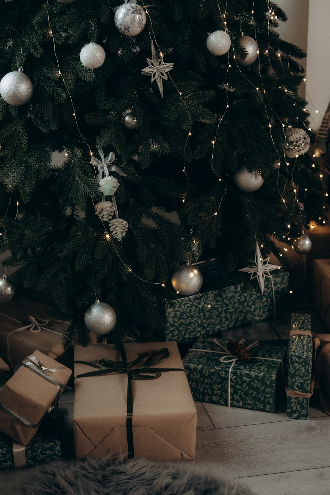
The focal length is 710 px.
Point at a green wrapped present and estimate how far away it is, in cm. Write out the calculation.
Location: (223, 309)
Edge pixels: (165, 326), (286, 290)
Span in pixels = √((286 − 165)² + (326 − 290)²) = 126 px
Physical span ≈ 36.3 cm
Depth = focal length × physical span / span in pixels = 710 × 36.3 / 126 = 204.5 cm
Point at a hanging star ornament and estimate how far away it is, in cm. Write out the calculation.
Location: (157, 69)
Edge pixels: (151, 40), (162, 97)
Span in pixels = √((162 − 151)² + (97 − 40)²) = 58 px
Physical span ≈ 13.6 cm
Depth = focal length × physical span / span in pixels = 710 × 13.6 / 58 = 166.5 cm
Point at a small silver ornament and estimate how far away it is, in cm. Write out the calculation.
Location: (100, 317)
Edge pixels: (97, 297), (102, 334)
Span in pixels = √((102 − 97)² + (334 − 297)²) = 37 px
Physical span ≈ 9.2 cm
Depth = focal length × physical span / span in pixels = 710 × 9.2 / 37 = 176.5 cm
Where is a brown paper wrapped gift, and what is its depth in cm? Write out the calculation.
Location: (149, 406)
Edge pixels: (75, 387), (195, 427)
Span in pixels = √((195 − 75)² + (427 − 387)²) = 126 px
Physical span ≈ 29.4 cm
Depth = focal length × physical span / span in pixels = 710 × 29.4 / 126 = 165.7 cm
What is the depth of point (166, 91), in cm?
170.9
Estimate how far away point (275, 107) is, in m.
1.859
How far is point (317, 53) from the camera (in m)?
2.424
